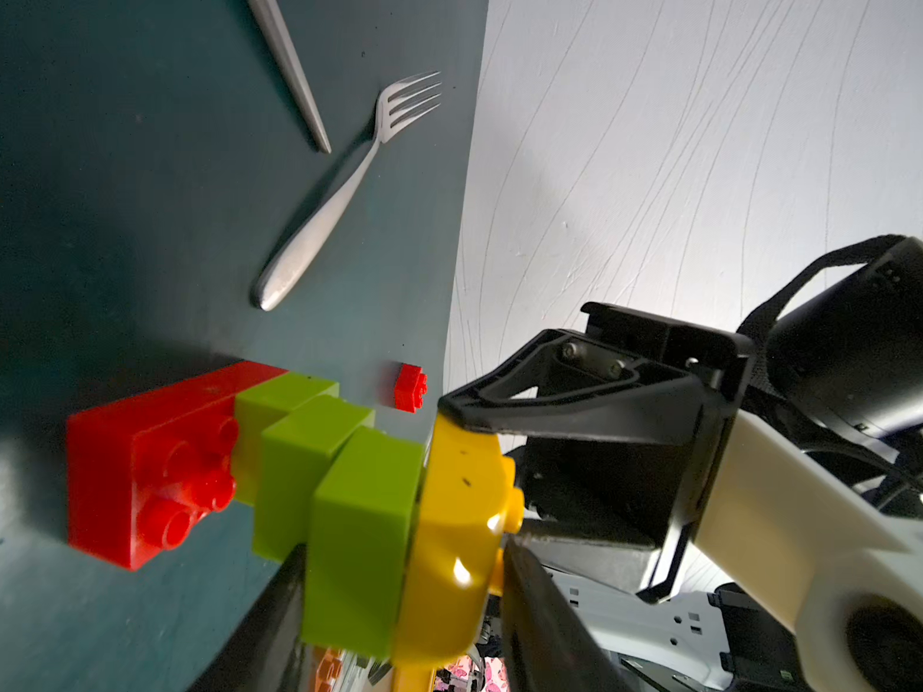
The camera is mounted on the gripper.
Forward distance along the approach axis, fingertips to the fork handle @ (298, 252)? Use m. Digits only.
0.099

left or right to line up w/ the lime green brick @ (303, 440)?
left

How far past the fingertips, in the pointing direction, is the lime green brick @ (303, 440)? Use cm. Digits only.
1.1

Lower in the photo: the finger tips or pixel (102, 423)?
the finger tips

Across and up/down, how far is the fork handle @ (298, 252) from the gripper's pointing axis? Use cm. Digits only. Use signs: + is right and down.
-4.7, -4.5

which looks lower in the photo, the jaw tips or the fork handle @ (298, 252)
the jaw tips

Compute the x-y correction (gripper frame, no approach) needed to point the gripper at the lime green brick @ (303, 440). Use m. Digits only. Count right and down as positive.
-0.026, -0.027

